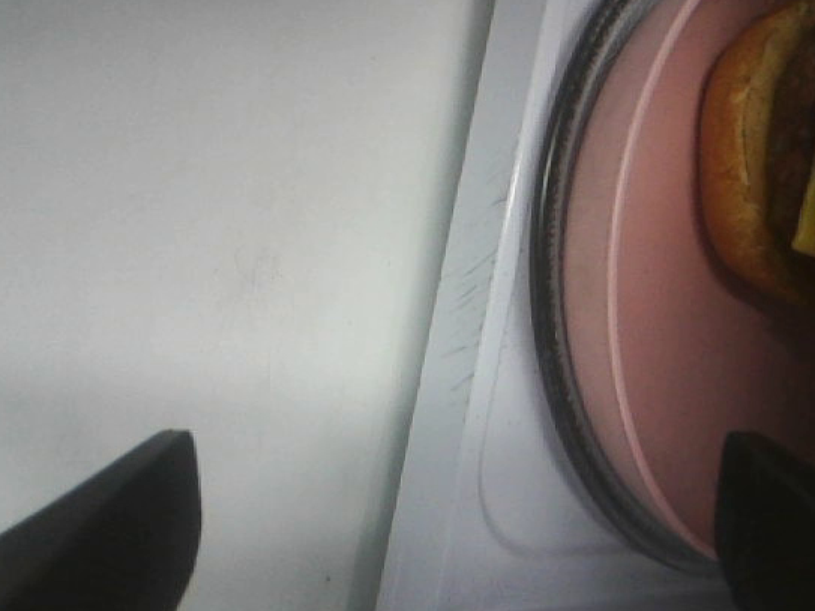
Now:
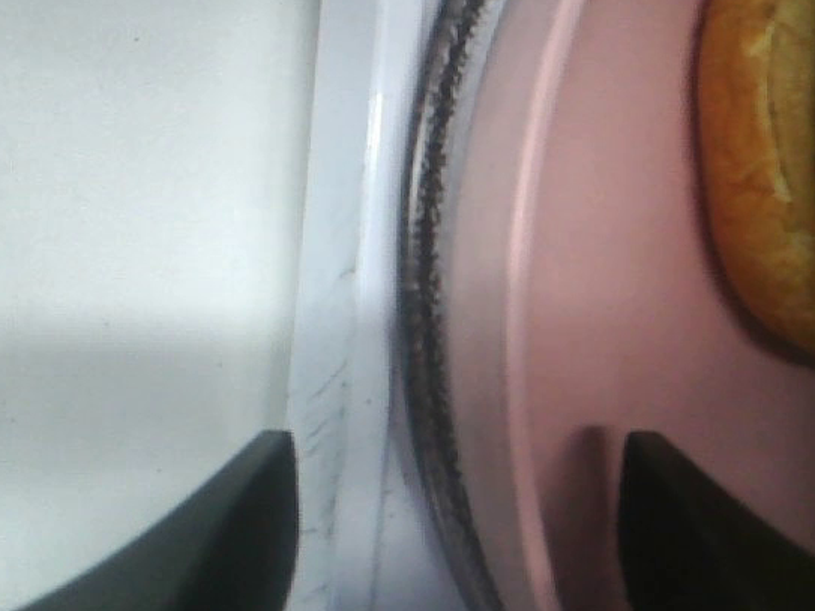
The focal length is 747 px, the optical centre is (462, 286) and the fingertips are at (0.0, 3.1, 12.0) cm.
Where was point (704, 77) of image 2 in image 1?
[706, 113]
